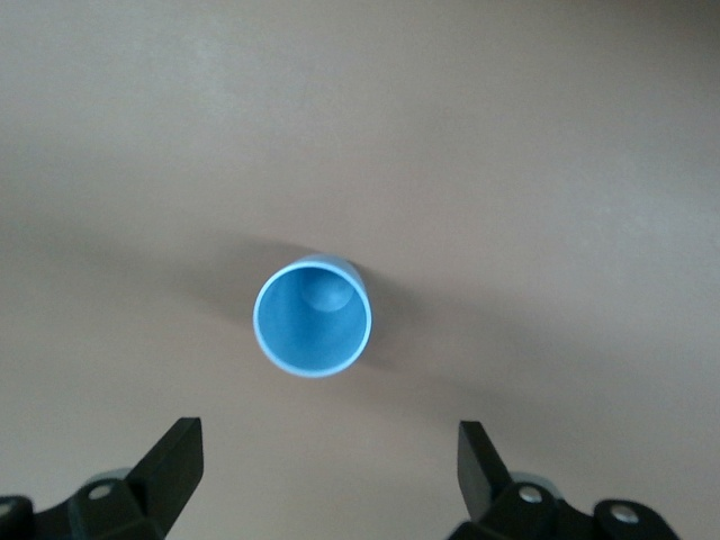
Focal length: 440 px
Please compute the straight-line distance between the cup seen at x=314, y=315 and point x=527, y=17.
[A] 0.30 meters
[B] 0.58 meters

[A] 0.30 meters

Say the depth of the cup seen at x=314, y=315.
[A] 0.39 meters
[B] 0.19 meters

[A] 0.39 meters

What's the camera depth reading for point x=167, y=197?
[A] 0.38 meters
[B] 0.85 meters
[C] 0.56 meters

[A] 0.38 meters

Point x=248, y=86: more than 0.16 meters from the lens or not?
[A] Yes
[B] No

[A] Yes

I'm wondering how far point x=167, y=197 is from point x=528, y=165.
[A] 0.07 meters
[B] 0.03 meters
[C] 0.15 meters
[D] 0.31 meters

[D] 0.31 meters

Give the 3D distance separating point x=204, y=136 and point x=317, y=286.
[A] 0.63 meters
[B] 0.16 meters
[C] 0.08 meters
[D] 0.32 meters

[B] 0.16 meters

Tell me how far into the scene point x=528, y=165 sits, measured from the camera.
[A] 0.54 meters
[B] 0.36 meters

[B] 0.36 meters

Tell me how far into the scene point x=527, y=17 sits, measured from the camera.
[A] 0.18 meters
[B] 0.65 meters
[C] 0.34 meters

[C] 0.34 meters

